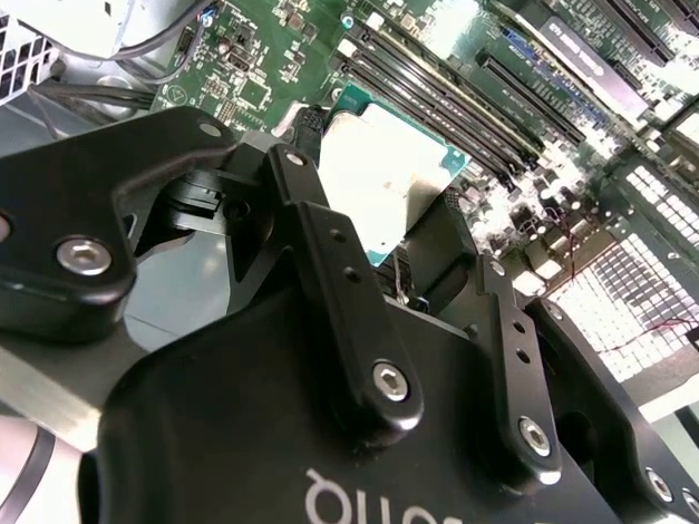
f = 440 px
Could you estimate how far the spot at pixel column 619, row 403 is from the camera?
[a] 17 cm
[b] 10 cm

[b]

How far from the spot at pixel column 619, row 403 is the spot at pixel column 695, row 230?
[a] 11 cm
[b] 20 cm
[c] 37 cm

[b]

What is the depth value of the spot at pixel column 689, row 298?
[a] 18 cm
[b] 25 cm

[b]

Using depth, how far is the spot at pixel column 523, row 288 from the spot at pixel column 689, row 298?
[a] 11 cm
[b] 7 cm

[a]

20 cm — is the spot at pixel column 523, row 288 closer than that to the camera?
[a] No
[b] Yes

[a]

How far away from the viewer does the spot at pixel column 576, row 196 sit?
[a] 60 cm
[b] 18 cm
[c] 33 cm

[c]

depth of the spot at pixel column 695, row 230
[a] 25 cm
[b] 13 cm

[a]

